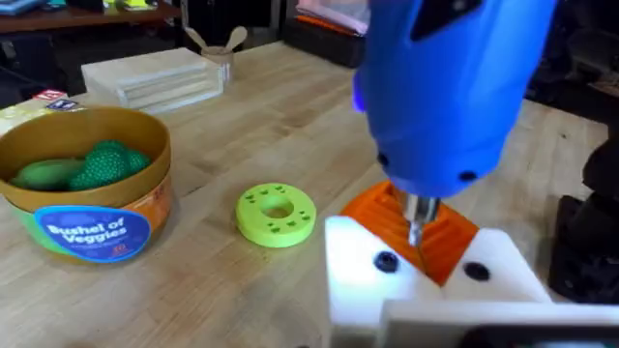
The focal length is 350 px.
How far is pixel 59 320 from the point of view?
0.280 meters

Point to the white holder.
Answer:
(426, 285)

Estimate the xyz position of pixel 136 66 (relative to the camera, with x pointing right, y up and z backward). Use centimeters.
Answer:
(-27.2, 17.9, -56.4)

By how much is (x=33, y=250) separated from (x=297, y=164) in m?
0.307

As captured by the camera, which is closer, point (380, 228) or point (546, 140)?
point (380, 228)

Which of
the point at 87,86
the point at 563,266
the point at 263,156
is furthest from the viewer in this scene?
the point at 87,86

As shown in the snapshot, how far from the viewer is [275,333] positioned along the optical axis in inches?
11.55

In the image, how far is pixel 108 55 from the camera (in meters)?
2.626

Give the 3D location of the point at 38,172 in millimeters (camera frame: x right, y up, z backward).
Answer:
(-227, 4, -298)

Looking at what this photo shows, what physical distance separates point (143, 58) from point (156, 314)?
17.79 inches

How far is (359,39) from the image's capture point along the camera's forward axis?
32.67 inches

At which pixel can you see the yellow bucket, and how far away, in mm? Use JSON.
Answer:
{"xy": [145, 208], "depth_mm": 306}

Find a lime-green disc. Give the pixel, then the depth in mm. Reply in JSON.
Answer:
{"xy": [276, 213], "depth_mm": 403}

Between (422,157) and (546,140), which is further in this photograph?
(546,140)

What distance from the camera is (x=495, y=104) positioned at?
7.7 cm

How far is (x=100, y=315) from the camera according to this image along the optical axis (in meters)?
0.288

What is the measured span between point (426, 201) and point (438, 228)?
14mm

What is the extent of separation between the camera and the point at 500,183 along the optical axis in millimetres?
528

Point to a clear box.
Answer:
[155,77]

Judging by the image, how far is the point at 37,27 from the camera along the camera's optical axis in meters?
1.173

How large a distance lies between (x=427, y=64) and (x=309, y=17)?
90.0 cm
